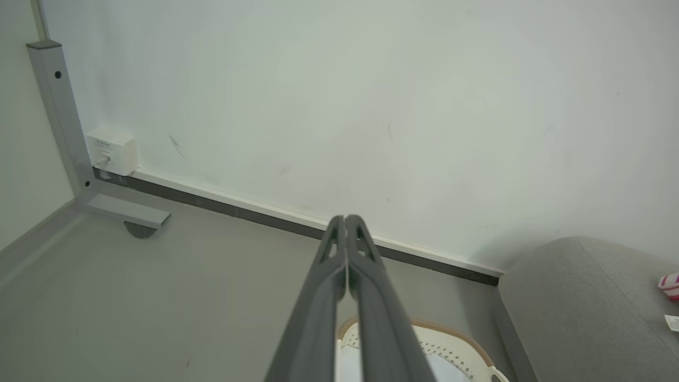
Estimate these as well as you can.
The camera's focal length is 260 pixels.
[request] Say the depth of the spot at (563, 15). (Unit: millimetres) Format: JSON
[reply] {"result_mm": 429}
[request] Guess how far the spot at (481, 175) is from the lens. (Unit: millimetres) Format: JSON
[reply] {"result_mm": 621}
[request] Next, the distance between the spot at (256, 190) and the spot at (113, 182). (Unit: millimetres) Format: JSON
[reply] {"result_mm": 388}
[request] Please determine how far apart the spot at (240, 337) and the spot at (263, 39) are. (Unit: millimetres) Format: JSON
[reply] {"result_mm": 580}
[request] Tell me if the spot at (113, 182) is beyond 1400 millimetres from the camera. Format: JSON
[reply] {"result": false}
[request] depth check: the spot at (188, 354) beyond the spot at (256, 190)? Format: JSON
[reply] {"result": false}
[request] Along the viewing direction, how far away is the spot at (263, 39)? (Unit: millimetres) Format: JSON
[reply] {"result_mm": 482}
